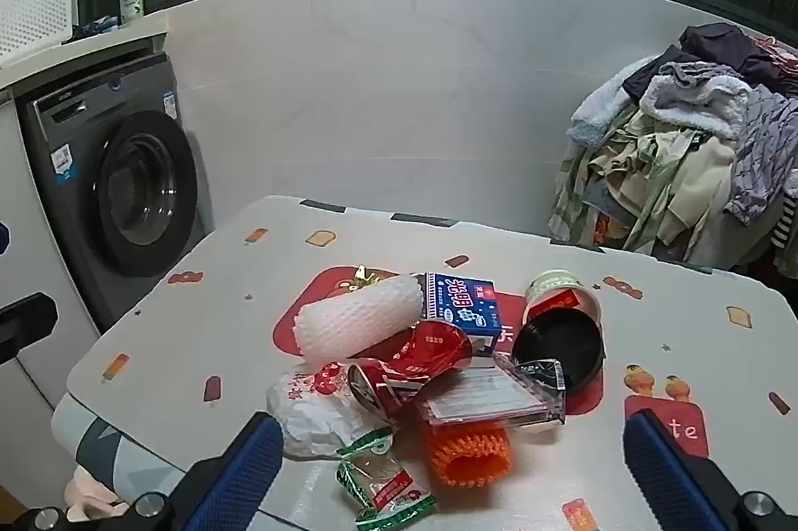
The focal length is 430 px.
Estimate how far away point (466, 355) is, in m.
0.36
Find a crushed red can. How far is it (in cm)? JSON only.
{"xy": [409, 371], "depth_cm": 33.6}
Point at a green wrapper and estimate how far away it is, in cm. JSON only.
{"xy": [385, 487], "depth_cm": 31.5}
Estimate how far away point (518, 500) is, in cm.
32.6
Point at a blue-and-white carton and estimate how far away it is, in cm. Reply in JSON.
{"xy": [464, 305], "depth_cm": 45.4}
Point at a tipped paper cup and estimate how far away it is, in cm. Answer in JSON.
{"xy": [551, 281], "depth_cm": 44.9}
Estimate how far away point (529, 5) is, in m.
0.98
